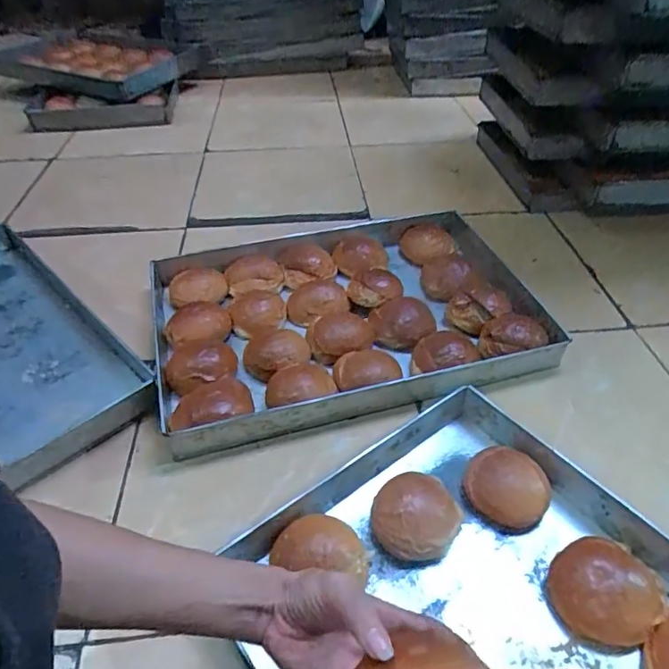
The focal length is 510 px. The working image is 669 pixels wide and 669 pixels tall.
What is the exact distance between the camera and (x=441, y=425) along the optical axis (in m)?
0.704

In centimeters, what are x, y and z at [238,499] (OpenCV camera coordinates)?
(-12.1, 21.0, 65.2)

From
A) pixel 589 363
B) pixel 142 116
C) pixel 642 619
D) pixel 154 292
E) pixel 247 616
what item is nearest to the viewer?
pixel 247 616

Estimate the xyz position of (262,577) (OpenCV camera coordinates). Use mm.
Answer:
(-57, 190, 402)

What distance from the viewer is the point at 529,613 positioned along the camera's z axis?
21.17 inches

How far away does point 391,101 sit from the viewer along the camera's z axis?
1.650 m

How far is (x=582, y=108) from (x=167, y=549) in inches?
40.96

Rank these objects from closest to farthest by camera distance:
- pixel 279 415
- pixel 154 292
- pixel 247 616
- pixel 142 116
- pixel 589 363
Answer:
1. pixel 247 616
2. pixel 279 415
3. pixel 589 363
4. pixel 154 292
5. pixel 142 116

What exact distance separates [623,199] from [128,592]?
109.6 cm

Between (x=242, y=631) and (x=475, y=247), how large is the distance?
2.414ft

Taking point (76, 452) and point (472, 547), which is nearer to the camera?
point (472, 547)

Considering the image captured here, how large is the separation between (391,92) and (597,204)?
0.984 meters

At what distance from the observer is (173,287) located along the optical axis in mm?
910

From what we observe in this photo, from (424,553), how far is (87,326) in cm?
66.5

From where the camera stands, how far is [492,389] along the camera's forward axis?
30.14 inches

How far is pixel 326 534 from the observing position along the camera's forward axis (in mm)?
544

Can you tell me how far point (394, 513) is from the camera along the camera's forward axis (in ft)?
1.867

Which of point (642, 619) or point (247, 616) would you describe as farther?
point (642, 619)

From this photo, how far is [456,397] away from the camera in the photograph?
70.2cm

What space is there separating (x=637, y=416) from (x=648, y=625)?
30.9cm

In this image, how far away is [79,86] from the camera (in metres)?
1.662

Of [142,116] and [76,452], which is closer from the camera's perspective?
[76,452]

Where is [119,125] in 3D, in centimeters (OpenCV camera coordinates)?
(-63.8, -62.0, 151.6)
